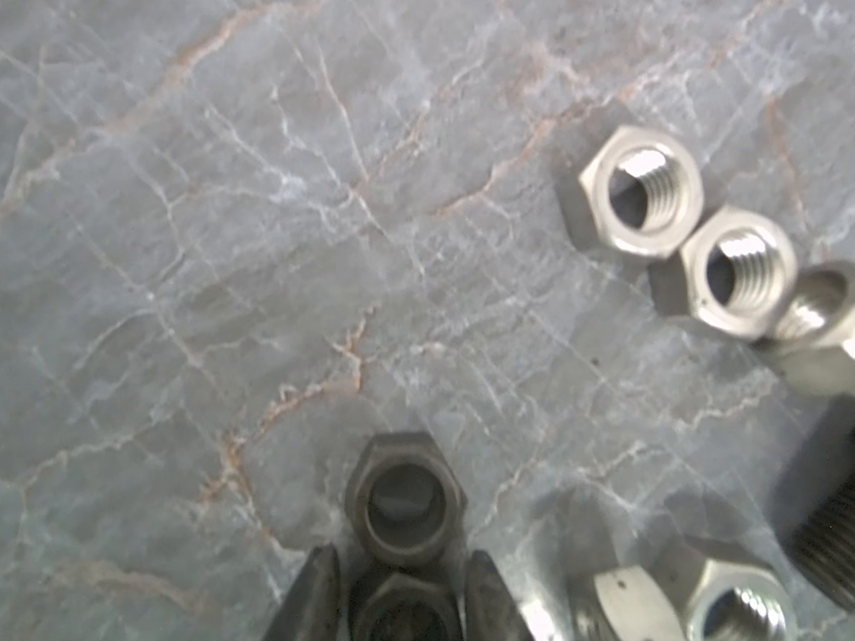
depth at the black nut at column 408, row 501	9 cm.
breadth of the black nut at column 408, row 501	2 cm.
